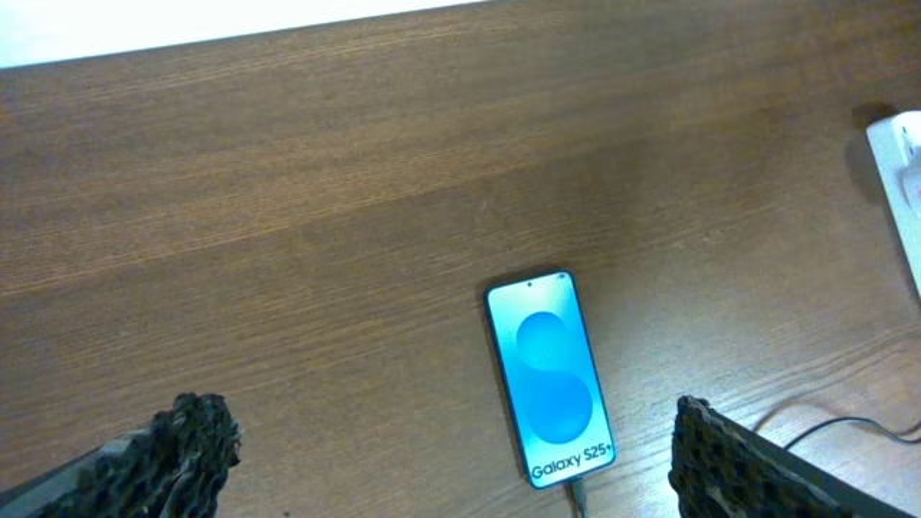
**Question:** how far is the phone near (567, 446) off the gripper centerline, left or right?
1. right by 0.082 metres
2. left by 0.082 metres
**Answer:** 1

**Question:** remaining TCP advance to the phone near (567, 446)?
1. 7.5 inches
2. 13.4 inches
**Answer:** 1

